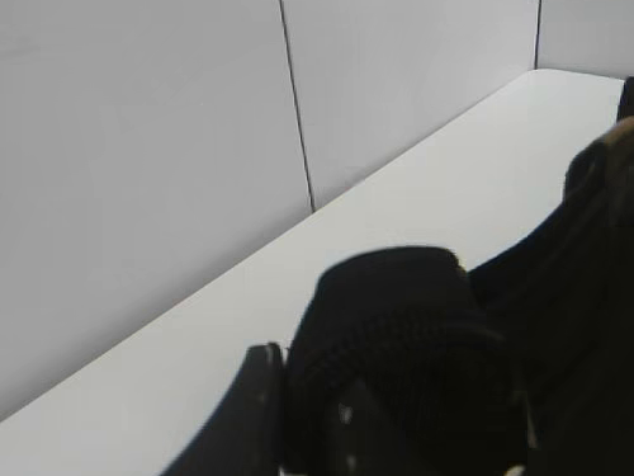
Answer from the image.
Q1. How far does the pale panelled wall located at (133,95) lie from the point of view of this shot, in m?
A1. That's 0.434 m.

